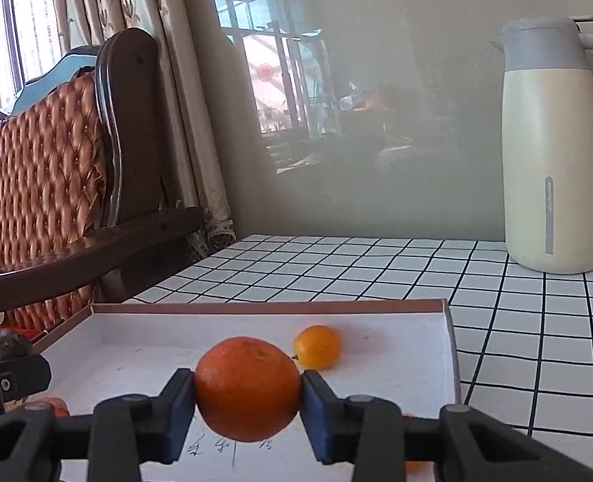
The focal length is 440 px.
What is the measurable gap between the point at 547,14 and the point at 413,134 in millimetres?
265

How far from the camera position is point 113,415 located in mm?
80

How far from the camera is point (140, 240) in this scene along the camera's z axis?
632 mm

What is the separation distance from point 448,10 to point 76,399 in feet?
2.051

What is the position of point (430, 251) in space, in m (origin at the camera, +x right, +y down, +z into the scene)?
(0.172, 0.011, 0.556)

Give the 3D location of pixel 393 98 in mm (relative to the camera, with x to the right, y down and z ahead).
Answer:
(141, -203, 604)

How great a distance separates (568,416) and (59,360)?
1.339ft

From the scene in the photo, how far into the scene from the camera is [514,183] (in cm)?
44.2

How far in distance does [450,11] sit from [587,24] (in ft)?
0.625

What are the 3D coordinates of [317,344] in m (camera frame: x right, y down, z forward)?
(0.016, 0.075, 0.321)

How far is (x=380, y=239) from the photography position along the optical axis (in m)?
0.632

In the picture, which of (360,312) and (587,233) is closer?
(360,312)

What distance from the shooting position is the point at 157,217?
2.201 ft

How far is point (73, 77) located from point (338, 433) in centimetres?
82.9

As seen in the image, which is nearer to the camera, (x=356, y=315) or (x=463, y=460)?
(x=463, y=460)

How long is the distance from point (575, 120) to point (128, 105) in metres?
0.639

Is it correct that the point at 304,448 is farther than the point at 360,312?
No

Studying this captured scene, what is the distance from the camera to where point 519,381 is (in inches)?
10.83

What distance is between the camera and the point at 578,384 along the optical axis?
0.836 feet

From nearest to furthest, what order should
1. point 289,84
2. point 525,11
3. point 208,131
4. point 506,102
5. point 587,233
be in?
point 587,233
point 506,102
point 525,11
point 289,84
point 208,131

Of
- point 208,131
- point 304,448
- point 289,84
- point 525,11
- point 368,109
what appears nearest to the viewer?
point 304,448

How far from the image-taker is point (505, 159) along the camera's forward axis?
1.495 feet

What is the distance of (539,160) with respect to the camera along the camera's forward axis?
406 millimetres
